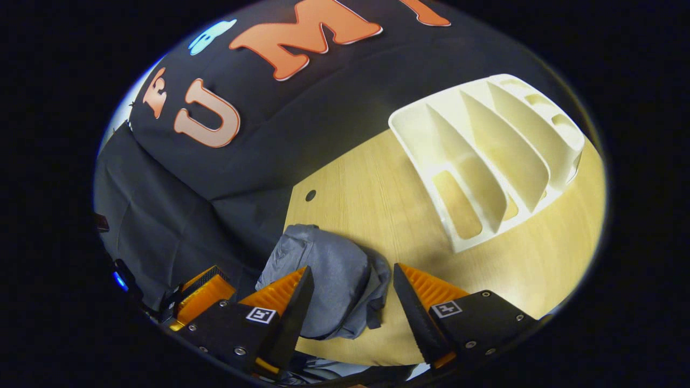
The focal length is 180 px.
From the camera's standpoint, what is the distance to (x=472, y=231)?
23.4 centimetres

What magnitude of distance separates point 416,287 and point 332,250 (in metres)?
0.269

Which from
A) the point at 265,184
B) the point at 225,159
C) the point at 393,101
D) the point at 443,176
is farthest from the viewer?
the point at 265,184

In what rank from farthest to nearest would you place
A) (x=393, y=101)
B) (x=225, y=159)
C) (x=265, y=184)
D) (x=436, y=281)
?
(x=265, y=184) > (x=225, y=159) > (x=393, y=101) > (x=436, y=281)

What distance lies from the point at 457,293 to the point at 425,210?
27.0 cm

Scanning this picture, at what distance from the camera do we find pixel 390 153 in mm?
509

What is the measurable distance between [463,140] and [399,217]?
22.9 cm

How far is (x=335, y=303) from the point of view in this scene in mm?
271

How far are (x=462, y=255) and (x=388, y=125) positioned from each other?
1.720 feet

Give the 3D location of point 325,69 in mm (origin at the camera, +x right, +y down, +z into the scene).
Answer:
(-57, -397, 346)

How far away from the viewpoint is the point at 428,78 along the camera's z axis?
1.209 ft

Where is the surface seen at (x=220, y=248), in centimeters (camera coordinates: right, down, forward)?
(-67.1, 30.2, 70.8)

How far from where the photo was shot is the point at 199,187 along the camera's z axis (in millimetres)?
674

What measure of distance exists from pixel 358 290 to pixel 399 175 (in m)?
0.324

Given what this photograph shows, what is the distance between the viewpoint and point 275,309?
0.076 metres

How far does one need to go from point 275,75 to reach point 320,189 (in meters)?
0.476

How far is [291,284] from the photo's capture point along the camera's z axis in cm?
10.9

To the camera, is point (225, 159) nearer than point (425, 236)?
No

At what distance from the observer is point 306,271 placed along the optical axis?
13.5 cm

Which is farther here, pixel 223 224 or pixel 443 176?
pixel 223 224

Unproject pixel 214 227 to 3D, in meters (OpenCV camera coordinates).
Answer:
(-0.686, 0.171, 0.698)

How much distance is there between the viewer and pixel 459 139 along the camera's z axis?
20.1cm

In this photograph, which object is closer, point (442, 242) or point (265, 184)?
point (442, 242)
